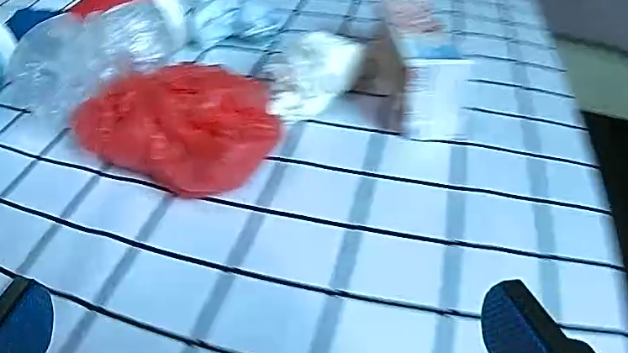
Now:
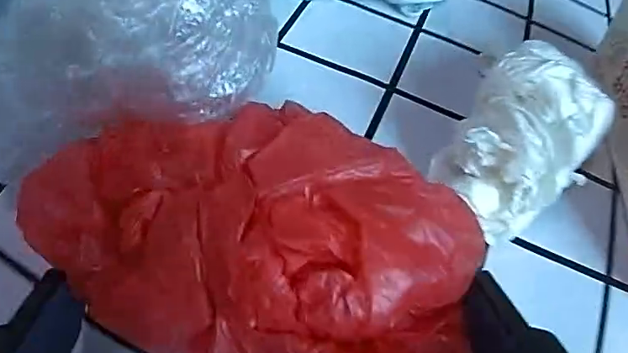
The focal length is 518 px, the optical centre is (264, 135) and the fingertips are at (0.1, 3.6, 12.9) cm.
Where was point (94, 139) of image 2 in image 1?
[106, 83]
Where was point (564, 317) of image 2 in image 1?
[345, 146]
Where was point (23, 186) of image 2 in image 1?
[74, 112]
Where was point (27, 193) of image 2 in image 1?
[78, 111]
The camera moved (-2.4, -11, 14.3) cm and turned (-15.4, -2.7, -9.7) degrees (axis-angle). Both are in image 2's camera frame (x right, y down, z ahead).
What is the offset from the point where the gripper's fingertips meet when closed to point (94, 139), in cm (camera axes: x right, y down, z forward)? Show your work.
Same point in image 1: (106, 83)
Lens distortion: small
With the camera's turn undone = (106, 83) rotated by (15.4, 2.7, 9.7) degrees = (146, -89)
Disparity in y = -89 - 139 = -228 px
Pixels from centre = -89 - 135 = -224 px
Depth = (focal length * move down - pixels from centre * move ahead) / disparity = (518 * (-11) - (-224) * 14.3) / (-228) = (-5698 - (-3203.2)) / (-228) = -2494.8 / (-228) = 10.9 cm
Right of the camera ≈ -3.8 cm
Down from the camera ≈ 0.1 cm
From the fingertips = (right, down, depth) - fingertips = (-3.8, 0.1, 10.9) - (0.1, 3.6, 12.9) = (-3.9, -3.5, -2.0) cm
Between the fingers? no
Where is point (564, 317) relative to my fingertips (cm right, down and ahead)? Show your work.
Same point in image 1: (345, 146)
Lens distortion: too large to triangulate
Depth ≈ 12.3 cm
Right of the camera ≈ 8.5 cm
Down from the camera ≈ 5.2 cm
From the fingertips = (right, down, depth) - fingertips = (8.5, 5.2, 12.3) - (0.1, 3.6, 12.9) = (8.4, 1.6, -0.6) cm
Between the fingers? no
